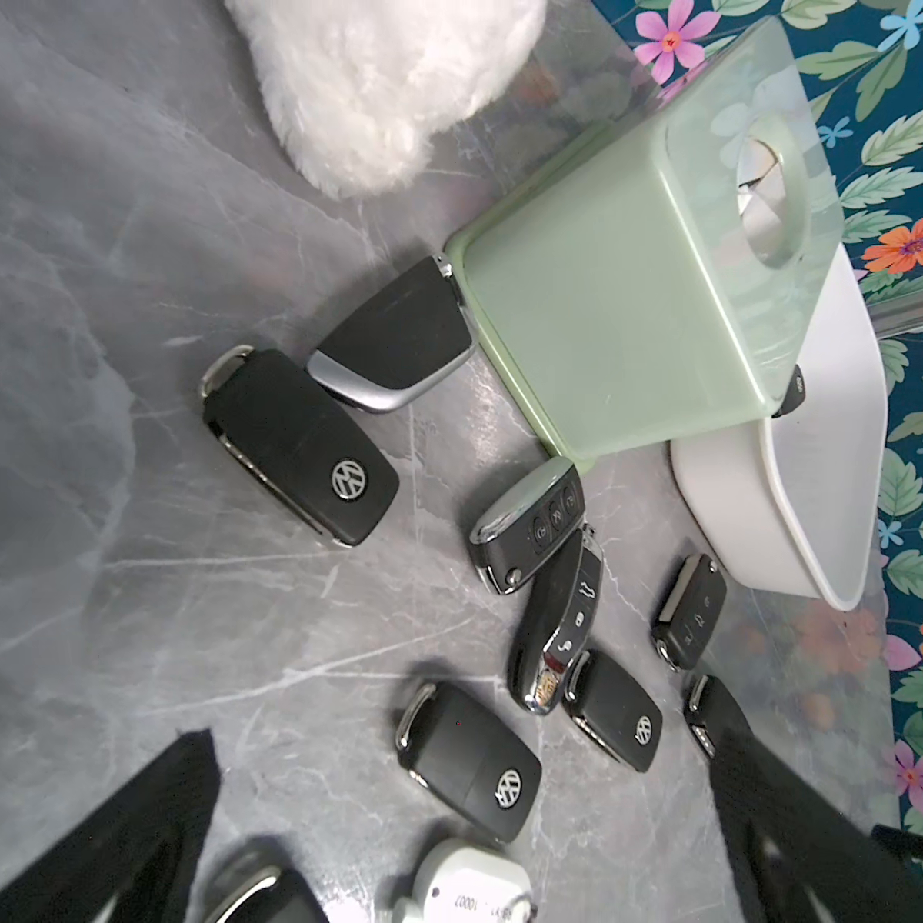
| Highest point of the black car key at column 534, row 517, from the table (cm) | 2.1 |
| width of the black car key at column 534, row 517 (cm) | 3.4 |
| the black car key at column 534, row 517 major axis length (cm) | 6.3 |
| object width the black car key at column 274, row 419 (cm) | 3.3 |
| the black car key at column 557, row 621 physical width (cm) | 3.0 |
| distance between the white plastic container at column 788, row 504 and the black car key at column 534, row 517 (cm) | 14.8 |
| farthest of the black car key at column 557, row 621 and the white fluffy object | black car key |
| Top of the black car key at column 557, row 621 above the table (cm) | 2.0 |
